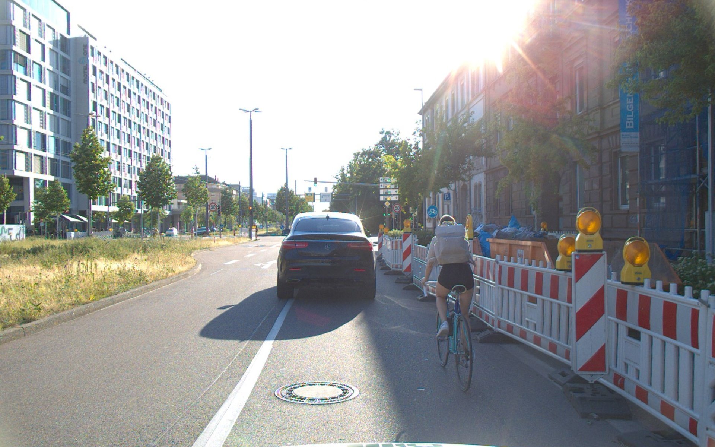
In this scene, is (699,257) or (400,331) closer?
(400,331)

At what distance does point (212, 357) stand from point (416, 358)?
7.62 ft

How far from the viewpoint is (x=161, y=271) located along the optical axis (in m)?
15.9

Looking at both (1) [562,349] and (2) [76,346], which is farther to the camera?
(2) [76,346]

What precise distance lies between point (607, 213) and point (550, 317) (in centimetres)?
1584

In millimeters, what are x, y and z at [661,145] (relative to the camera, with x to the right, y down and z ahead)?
(7416, -1774, 14977)

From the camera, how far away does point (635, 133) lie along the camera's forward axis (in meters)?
15.8

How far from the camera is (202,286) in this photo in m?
14.3

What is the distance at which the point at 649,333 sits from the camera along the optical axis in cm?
475

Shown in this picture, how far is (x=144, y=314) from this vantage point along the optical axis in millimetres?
9921

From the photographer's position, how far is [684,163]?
13732 millimetres

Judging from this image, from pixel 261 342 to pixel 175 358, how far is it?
4.04 feet

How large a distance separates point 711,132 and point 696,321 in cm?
773

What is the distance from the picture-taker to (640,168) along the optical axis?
15.7 metres

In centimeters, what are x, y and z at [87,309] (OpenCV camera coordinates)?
(-454, 141, 991)

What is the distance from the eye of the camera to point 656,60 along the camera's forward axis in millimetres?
9193

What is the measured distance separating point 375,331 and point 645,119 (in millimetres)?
10780

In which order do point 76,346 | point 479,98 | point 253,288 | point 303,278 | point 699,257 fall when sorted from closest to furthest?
point 76,346, point 699,257, point 303,278, point 253,288, point 479,98

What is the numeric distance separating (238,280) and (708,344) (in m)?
13.3

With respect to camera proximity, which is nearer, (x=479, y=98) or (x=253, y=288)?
(x=253, y=288)

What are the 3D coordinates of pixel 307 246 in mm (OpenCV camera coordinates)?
(-1057, 472, 11259)

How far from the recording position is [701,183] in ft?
51.7

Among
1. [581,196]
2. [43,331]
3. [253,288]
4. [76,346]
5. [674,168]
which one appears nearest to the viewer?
[76,346]
